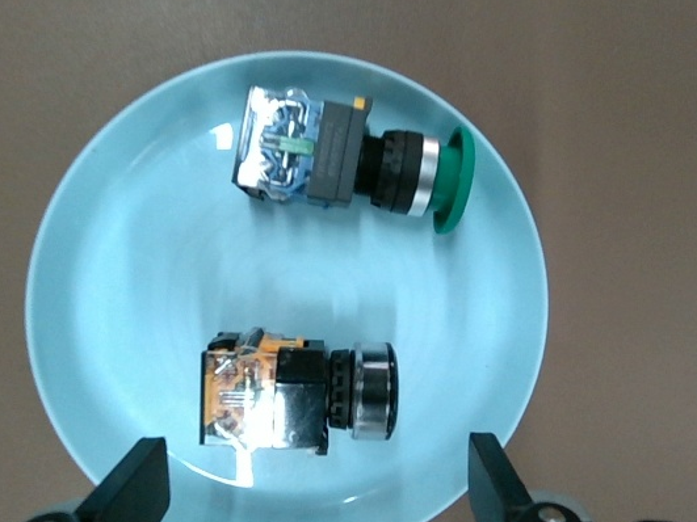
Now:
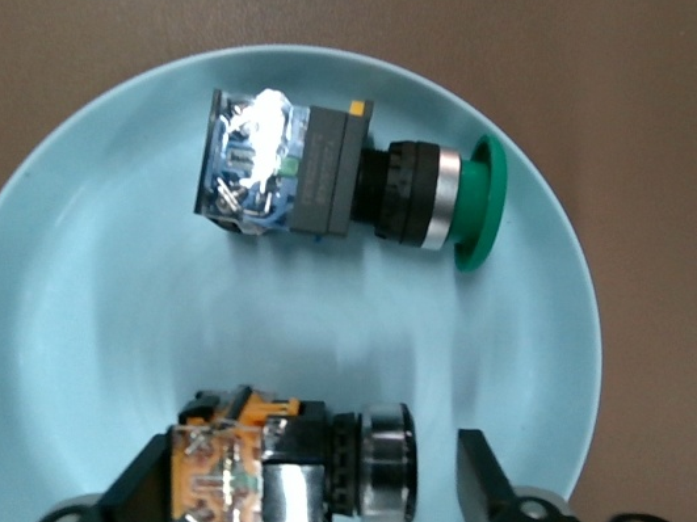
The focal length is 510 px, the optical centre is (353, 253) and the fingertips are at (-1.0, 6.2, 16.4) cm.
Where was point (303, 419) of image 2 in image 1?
[308, 350]
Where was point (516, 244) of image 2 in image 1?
[483, 217]
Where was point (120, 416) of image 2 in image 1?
[157, 350]
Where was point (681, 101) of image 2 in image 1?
[617, 103]
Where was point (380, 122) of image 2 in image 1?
[375, 115]
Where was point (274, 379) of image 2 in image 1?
[283, 323]
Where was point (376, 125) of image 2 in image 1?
[372, 117]
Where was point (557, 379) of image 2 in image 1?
[513, 327]
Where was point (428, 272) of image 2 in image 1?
[412, 236]
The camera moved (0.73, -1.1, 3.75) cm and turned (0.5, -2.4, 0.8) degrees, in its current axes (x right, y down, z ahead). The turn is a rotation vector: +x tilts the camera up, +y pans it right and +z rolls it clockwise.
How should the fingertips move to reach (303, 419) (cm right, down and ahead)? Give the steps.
In image 1: (308, 350)
Lens distortion: small
Without the rotation = (308, 350) rotated by (-0.5, 2.4, -0.8) degrees = (331, 355)
Shift in y = 355 − 419 = -64 px
Pixels from centre = 355 − 253 = 102 px
Depth = (focal length × move down − pixels from centre × move ahead) / shift = (510 × (-1.1) − 102 × 3.75) / (-64) = (-561 − 382.5) / (-64) = -943.5 / (-64) = 14.7 cm
Right of the camera = (x − centre x) × depth / focal length = (303 − 353) × 14.7 / 510 = -1.4 cm
Down from the camera = (y − centre y) × depth / focal length = (419 − 253) × 14.7 / 510 = 4.8 cm
From the fingertips = (right, down, depth) − fingertips = (-1.4, 4.8, 14.7) − (-1.0, 6.2, 16.4) = (-0.4, -1.4, -1.7) cm
Would the fingertips close on that exact spot? maybe
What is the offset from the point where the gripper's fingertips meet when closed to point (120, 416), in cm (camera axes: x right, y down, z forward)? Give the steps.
In image 1: (157, 350)
Lens distortion: small
Without the rotation = (157, 350) rotated by (-0.5, 2.4, -0.8) degrees = (182, 356)
Shift in x = 182 − 120 = 62 px
Pixels from centre = 182 − 353 = -171 px
Depth = (focal length × move right − pixels from centre × move ahead) / shift = (510 × 0.73 − (-171) × 3.75) / 62 = (372.3 − (-641.25)) / 62 = 1013.55 / 62 = 16.3 cm
Right of the camera = (x − centre x) × depth / focal length = (120 − 353) × 16.3 / 510 = -7.4 cm
Down from the camera = (y − centre y) × depth / focal length = (416 − 253) × 16.3 / 510 = 5.2 cm
From the fingertips = (right, down, depth) − fingertips = (-7.4, 5.2, 16.3) − (-1.0, 6.2, 16.4) = (-6.4, -1.0, -0.1) cm
Would the fingertips close on that exact spot? no
